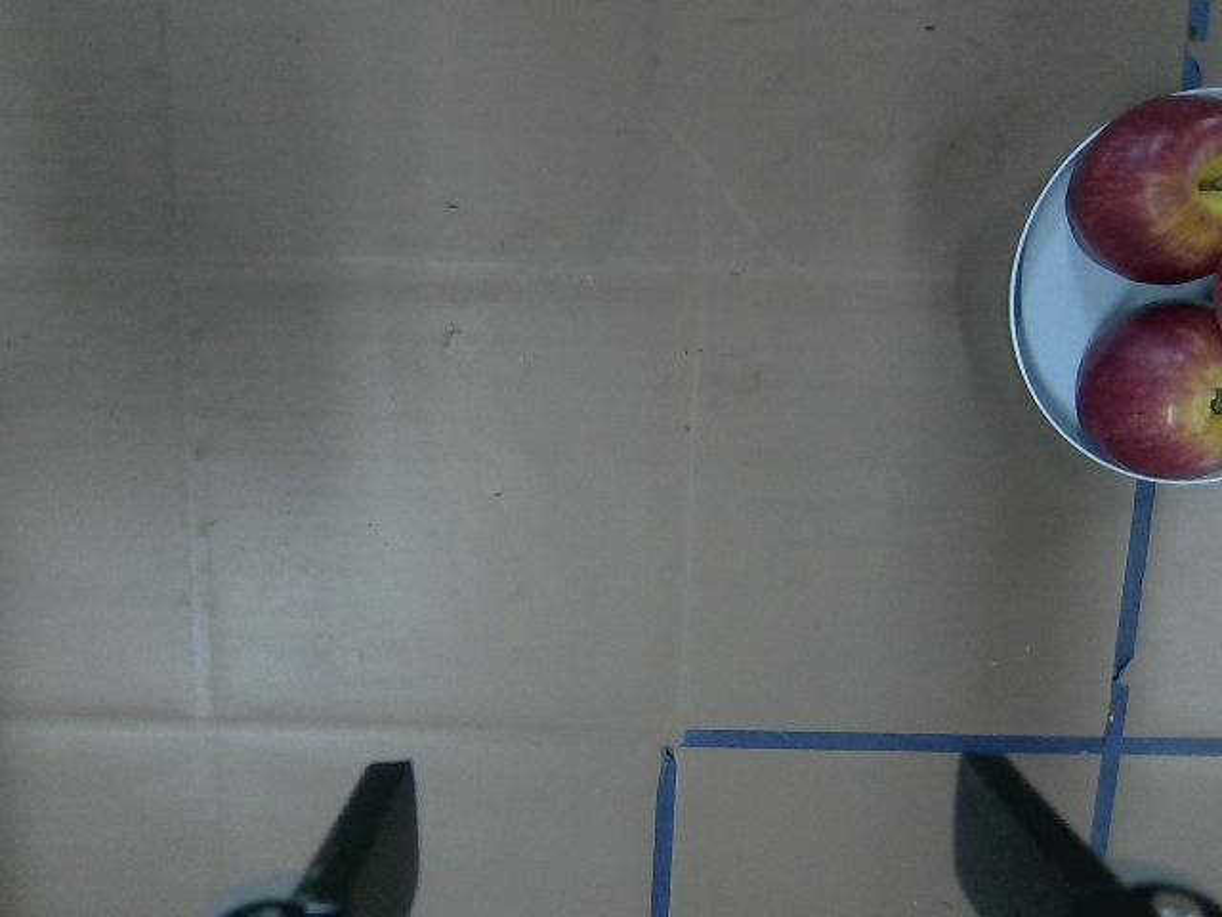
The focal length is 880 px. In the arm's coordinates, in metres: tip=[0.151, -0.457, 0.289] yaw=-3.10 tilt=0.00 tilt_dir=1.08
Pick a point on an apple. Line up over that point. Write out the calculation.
Apple: at (1142, 199)
Spot straight below the gripper: (642, 519)
Offset right in the image ≈ 0.206 m
Offset up in the image ≈ 0.141 m
Image right, in the arm's axes = (cos(yaw), sin(yaw)) = (cos(-3.10), sin(-3.10)) = (-0.999, -0.042)
Image up, in the arm's axes = (-sin(yaw), cos(yaw)) = (0.042, -0.999)
Move = offset right × image right + offset up × image up = 0.206 × (-0.999, -0.042) + 0.141 × (0.042, -0.999) = (-0.200, -0.150) m
Target = tip + move = (0.151, -0.457) + (-0.200, -0.150) = (-0.049, -0.607) m
Distance to move = √((-0.200)² + (-0.150)²) = 0.250 m
Lined up before the move (within 0.02 m)? 0.250 ≥ 0.02, so no
